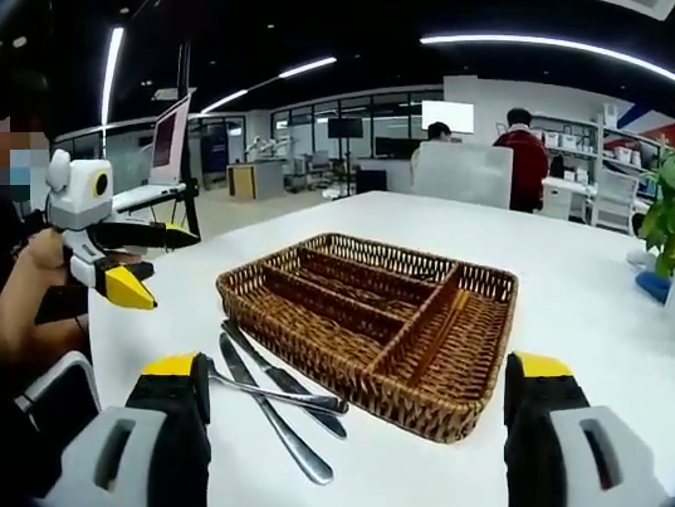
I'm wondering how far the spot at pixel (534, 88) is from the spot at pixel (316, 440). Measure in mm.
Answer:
5377 mm
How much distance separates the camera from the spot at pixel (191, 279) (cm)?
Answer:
45.5 cm
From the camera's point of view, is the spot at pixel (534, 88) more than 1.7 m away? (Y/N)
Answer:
Y
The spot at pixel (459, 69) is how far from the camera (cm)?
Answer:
370.6 cm
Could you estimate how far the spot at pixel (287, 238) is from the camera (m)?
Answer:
0.640 m
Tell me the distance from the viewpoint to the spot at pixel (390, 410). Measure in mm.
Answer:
191 mm
